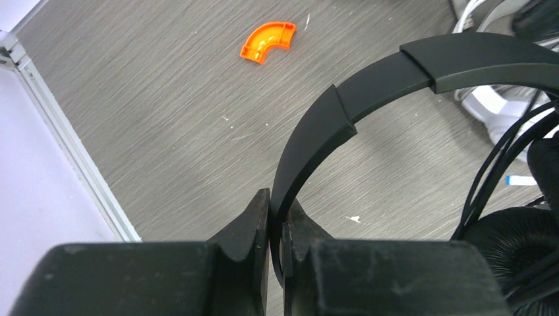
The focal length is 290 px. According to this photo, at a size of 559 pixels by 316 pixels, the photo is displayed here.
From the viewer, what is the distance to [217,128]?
1.463 feet

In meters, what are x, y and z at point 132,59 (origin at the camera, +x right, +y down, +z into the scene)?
(-0.246, -0.168, 0.472)

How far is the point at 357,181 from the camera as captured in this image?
1.335 feet

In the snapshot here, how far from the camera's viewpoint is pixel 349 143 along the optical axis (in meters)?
0.41

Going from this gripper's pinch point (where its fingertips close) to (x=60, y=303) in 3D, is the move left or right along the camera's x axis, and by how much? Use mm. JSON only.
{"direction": "left", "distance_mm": 20}

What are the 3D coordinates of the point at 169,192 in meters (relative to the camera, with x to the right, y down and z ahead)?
(-0.181, 0.054, 0.468)

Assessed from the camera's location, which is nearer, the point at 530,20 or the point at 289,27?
the point at 530,20

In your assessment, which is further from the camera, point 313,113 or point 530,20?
point 530,20

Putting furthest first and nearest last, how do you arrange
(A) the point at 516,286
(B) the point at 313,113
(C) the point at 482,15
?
(C) the point at 482,15 → (A) the point at 516,286 → (B) the point at 313,113

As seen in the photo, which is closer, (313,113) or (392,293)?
(392,293)

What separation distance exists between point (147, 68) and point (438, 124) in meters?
0.45

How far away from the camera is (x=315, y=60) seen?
0.41 metres

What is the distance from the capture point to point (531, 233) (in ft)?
0.45

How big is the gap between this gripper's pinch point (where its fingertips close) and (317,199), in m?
0.28

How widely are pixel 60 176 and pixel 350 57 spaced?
55.5 centimetres

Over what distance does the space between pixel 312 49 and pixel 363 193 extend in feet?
0.72

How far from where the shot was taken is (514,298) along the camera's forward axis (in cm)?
13.3

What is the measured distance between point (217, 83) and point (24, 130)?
38.7 cm

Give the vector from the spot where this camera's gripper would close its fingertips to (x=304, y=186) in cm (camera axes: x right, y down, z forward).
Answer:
(3.9, 2.2, 27.4)

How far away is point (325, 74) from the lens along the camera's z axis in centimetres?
40.9

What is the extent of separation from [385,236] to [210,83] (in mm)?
347

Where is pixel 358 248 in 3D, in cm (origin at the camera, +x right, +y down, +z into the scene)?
(0.9, 1.0, 3.3)

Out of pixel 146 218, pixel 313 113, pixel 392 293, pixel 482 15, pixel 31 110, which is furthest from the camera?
pixel 31 110

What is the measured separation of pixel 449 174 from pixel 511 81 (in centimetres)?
34.1

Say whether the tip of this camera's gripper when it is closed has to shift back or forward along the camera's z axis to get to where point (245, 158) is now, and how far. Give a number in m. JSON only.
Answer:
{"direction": "forward", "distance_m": 0.290}

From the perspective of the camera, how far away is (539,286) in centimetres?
12.6

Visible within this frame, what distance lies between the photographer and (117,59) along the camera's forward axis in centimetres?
47.7
